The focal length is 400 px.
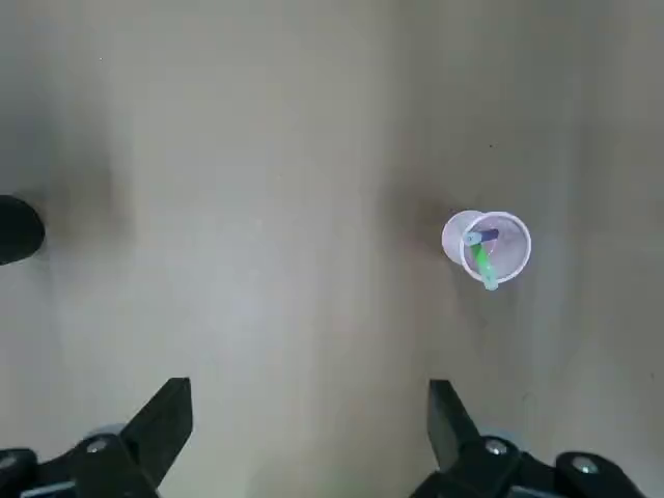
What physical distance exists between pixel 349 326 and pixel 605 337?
403 mm

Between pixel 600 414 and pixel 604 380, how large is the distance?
60mm

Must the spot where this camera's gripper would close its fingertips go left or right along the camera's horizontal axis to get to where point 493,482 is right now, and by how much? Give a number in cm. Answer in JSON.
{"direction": "right", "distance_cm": 4.1}

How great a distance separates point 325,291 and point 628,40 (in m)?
0.55

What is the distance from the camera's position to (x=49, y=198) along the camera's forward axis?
0.58 m

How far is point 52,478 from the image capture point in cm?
9.3

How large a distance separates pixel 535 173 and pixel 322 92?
0.33m

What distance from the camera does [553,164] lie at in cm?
57.8

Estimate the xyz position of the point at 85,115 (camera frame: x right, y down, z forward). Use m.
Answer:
(-0.346, -0.194, 0.556)

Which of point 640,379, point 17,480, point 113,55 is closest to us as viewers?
point 17,480

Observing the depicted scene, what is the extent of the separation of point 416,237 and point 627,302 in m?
0.35

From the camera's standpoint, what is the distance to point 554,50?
54.9cm

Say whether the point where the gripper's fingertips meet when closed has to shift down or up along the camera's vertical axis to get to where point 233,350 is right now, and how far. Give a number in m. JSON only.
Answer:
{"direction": "down", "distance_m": 0.097}

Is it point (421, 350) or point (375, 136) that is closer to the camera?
point (375, 136)

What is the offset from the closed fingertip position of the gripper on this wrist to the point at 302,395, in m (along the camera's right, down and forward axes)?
(-0.041, 0.173, 0.480)

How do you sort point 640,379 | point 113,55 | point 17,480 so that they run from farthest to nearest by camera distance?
point 640,379 > point 113,55 > point 17,480

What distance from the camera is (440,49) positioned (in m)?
0.55

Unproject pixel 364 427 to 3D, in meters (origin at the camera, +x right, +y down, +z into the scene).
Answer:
(0.050, 0.280, 0.647)

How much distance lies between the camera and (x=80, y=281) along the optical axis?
1.963 feet

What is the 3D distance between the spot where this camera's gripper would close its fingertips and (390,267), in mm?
457

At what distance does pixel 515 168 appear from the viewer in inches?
22.76

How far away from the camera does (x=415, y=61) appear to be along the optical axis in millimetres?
550

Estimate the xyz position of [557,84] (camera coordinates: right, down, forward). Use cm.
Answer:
(31.3, -23.8, 55.8)

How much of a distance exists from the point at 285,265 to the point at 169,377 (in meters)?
0.26

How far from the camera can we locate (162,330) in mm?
614

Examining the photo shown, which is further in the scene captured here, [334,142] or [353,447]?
[353,447]

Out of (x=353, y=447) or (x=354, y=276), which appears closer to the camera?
(x=354, y=276)
